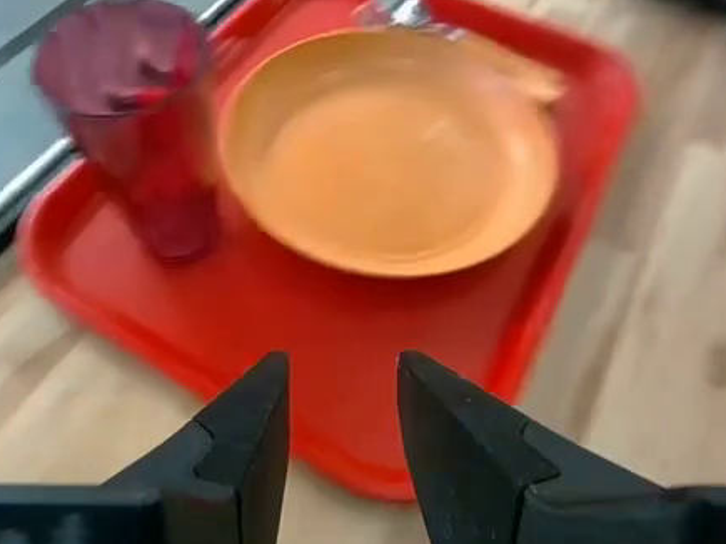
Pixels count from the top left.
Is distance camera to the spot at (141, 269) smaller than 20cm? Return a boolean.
false
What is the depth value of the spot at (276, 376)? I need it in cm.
9.1cm
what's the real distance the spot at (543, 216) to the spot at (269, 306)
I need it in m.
0.222m
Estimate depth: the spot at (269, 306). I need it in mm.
369mm
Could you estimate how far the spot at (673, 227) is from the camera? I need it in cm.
44.4cm
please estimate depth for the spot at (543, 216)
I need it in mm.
433mm
